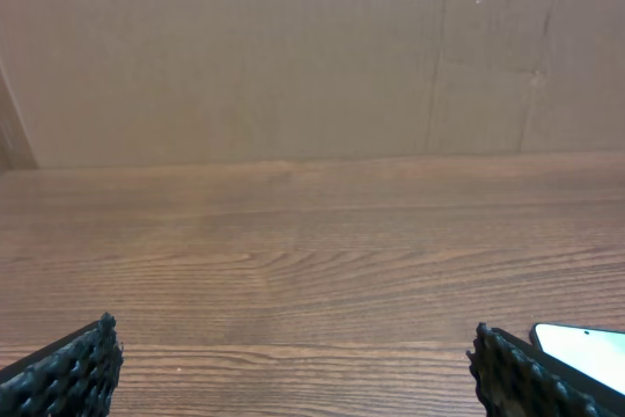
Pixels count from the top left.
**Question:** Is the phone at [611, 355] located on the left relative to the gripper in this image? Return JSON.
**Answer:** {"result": false}

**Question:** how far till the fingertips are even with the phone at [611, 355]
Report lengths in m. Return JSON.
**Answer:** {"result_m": 0.126}

